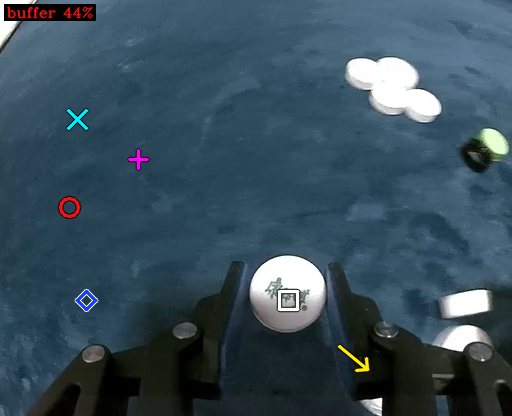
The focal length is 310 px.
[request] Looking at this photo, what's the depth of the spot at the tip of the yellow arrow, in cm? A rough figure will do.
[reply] 7 centimetres
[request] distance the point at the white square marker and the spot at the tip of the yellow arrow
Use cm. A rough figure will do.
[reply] 5 centimetres
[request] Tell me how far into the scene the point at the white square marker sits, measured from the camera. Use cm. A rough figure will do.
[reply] 11 centimetres
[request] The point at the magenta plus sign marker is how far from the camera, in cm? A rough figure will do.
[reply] 19 centimetres
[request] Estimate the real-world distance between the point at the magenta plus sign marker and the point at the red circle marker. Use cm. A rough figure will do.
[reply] 6 centimetres
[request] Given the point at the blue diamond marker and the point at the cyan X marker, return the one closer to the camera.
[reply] The point at the blue diamond marker
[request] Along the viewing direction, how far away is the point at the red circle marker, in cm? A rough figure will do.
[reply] 17 centimetres
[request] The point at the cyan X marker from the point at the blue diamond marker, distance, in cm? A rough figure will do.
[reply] 14 centimetres
